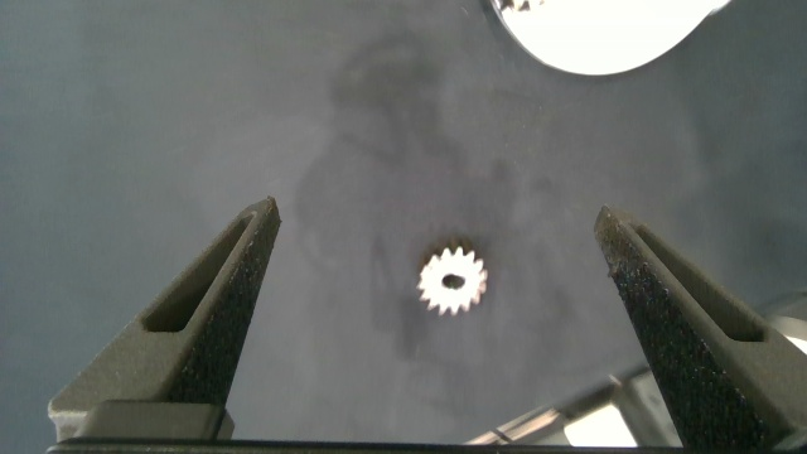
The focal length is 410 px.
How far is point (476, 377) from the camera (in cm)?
30.5
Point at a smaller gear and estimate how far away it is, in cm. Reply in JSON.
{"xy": [452, 285], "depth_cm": 25.4}
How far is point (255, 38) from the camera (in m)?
0.219
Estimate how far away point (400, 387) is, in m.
0.304
